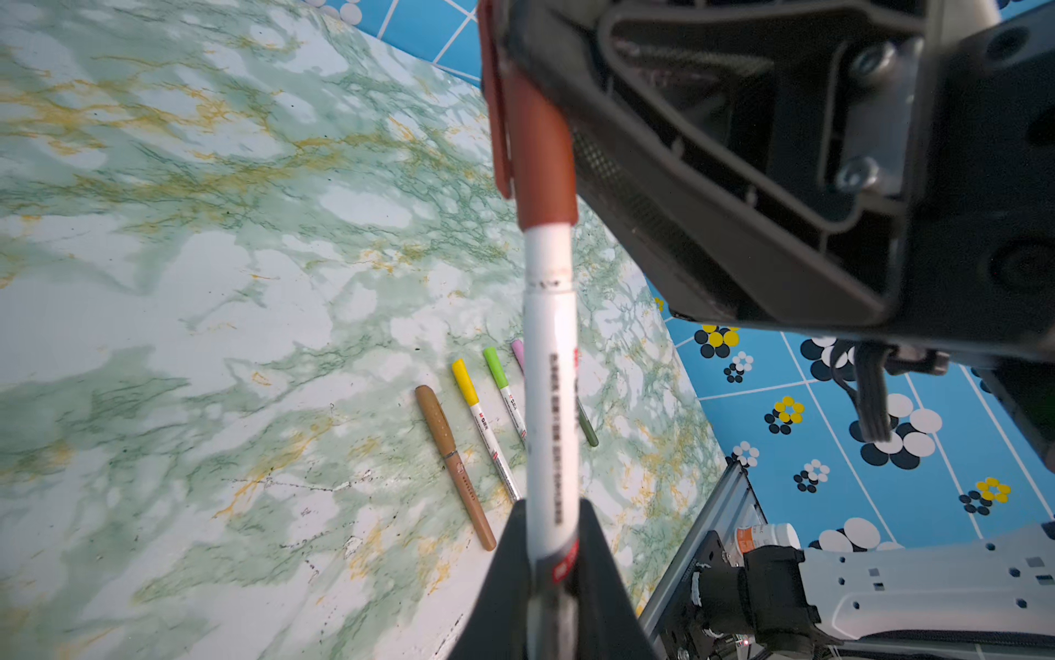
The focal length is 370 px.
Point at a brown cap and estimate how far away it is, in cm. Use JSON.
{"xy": [426, 397], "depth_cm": 31.0}
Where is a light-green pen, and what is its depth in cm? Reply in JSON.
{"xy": [489, 351], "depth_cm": 38.2}
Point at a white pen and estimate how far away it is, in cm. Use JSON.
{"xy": [463, 379], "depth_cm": 34.2}
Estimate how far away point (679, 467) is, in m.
0.568
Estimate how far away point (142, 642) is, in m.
0.175
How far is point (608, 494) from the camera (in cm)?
43.4
